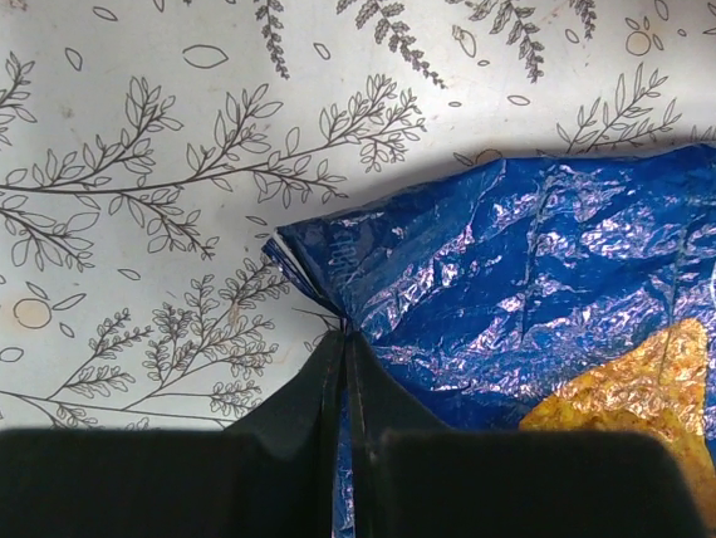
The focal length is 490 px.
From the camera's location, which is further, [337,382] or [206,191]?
[206,191]

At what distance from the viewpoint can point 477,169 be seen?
0.450 feet

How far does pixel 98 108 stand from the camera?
0.394ft

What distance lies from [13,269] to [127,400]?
4.7cm

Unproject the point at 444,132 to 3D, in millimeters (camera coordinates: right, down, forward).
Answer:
(24, -39, 140)

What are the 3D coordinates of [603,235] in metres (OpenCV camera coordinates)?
(0.073, -0.010, 0.146)

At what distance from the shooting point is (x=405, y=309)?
0.141 metres

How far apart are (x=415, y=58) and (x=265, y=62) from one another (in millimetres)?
40

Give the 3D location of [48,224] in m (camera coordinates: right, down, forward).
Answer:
(-0.080, -0.012, 0.125)

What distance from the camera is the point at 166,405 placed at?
0.473 ft

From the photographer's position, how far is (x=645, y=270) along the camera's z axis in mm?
150

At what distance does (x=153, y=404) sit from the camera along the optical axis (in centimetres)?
14.3

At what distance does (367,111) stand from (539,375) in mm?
96

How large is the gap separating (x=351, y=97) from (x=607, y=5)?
0.257ft

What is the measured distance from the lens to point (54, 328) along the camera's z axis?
0.132m

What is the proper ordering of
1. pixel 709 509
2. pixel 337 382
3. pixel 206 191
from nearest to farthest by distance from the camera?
pixel 337 382 → pixel 206 191 → pixel 709 509

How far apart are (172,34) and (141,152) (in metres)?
0.030

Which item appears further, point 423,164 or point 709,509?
point 709,509

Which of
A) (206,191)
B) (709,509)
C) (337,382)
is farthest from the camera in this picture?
(709,509)

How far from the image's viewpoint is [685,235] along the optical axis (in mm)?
148

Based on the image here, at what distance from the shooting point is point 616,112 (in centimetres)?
14.8
